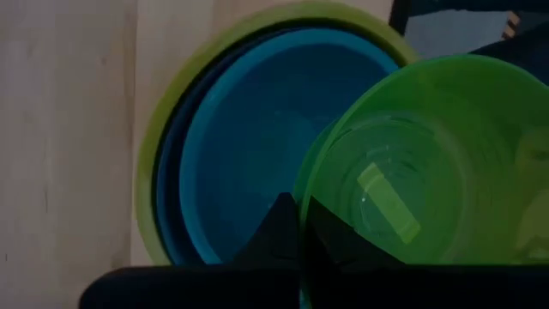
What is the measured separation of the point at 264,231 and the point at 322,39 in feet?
0.368

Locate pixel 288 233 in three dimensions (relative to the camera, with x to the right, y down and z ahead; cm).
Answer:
(0.3, 1.9, 7.0)

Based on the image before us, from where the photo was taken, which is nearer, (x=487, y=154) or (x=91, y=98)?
(x=487, y=154)

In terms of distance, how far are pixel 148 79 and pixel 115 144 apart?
0.166 ft

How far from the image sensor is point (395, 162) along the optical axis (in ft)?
0.446

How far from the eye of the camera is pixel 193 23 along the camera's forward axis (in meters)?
0.188

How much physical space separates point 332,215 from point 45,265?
22.2 centimetres

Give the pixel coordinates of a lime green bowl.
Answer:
(145, 163)

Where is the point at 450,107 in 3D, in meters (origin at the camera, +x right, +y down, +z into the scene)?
(0.080, -0.023, 0.127)

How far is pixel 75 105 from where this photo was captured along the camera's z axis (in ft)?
0.577

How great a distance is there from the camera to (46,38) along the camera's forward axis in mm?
161

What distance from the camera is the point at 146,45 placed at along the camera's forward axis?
18.1 centimetres

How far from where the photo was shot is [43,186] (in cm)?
18.2

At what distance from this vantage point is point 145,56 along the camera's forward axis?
18.3 centimetres

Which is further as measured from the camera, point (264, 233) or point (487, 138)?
point (487, 138)

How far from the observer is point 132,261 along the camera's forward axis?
219 millimetres

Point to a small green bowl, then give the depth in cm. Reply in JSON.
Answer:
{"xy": [430, 172], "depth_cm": 14.1}

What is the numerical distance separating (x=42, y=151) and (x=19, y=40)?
0.215ft

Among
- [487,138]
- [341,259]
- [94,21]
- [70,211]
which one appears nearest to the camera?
[341,259]
